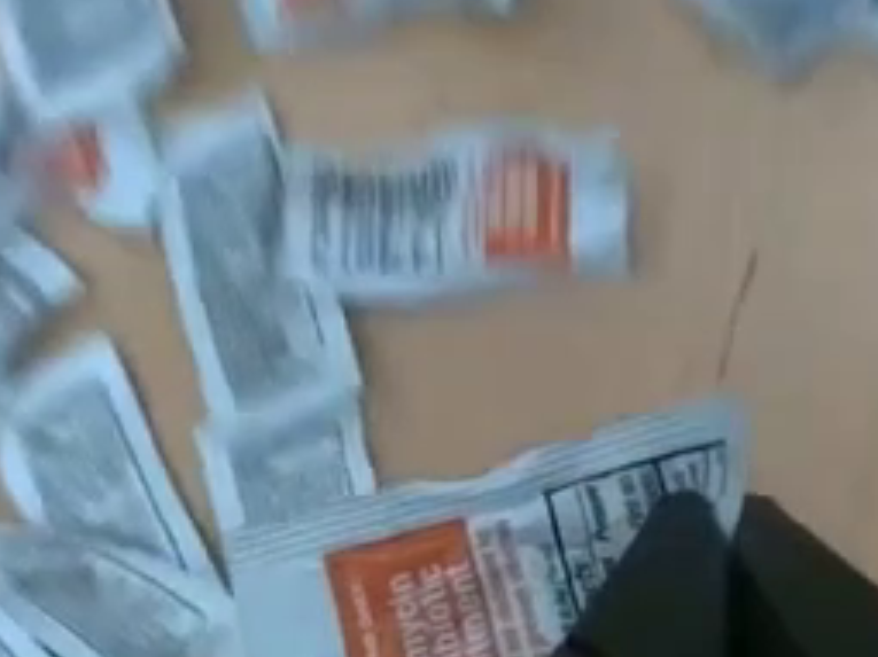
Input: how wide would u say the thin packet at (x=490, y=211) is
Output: 2.8 centimeters.
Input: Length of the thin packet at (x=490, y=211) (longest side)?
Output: 6.3 centimeters.
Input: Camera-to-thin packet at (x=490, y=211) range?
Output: 19.9 centimeters.
